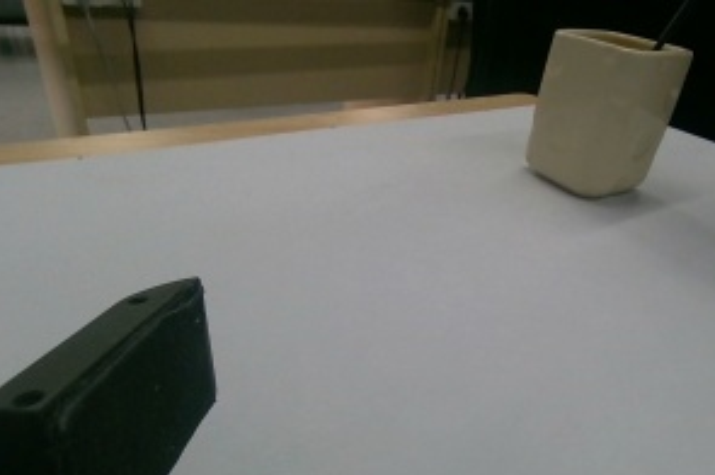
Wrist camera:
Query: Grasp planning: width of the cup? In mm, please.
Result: Looks like 96 millimeters.
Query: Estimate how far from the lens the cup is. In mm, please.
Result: Roughly 357 millimeters from the viewpoint.
